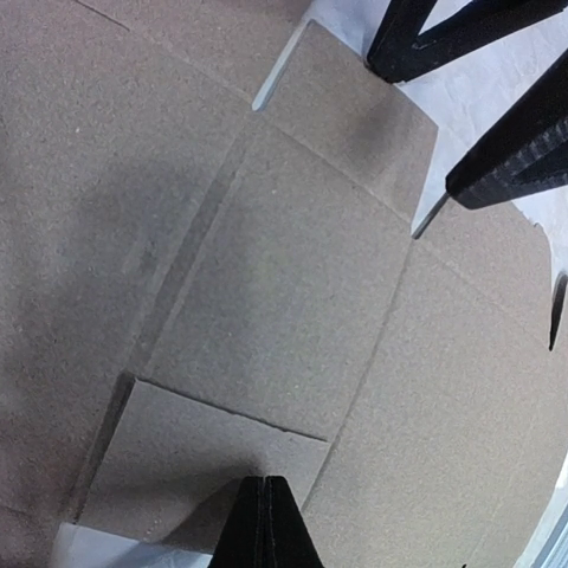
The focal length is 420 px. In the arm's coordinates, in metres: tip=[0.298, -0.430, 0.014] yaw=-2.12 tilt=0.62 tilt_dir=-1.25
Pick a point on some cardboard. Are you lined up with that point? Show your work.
Cardboard: pixel (180, 454)
Going straight down, the gripper lands at: (255, 484)
Error right in the image ≈ -0.019 m
Error up in the image ≈ 0.012 m
Image right, in the arm's axes = (cos(yaw), sin(yaw)) = (cos(-2.12), sin(-2.12)) = (-0.522, -0.853)
Image up, in the arm's axes = (-sin(yaw), cos(yaw)) = (0.853, -0.522)
Move = error right × image right + error up × image up = -0.019 × (-0.522, -0.853) + 0.012 × (0.853, -0.522) = (0.020, 0.010) m
New position = tip + move = (0.298, -0.430) + (0.020, 0.010) = (0.318, -0.420) m
Distance to move = √(0.020² + 0.010²) = 0.022 m
Lined up (within 0.02 m)? 0.022 ≥ 0.02, so no
